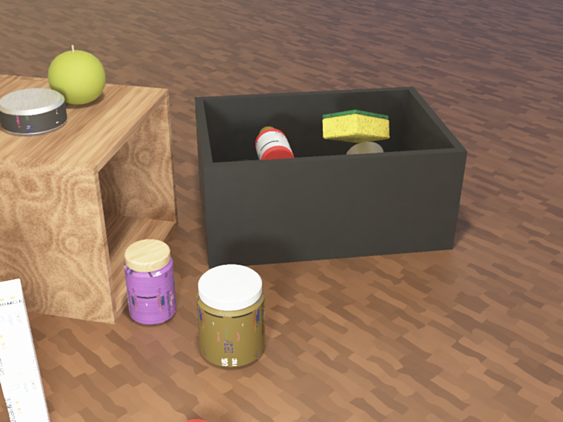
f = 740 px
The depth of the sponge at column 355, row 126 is 111.0 centimetres.
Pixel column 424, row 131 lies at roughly 120.3 centimetres from the camera.
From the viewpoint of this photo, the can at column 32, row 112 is 93.1 centimetres away.
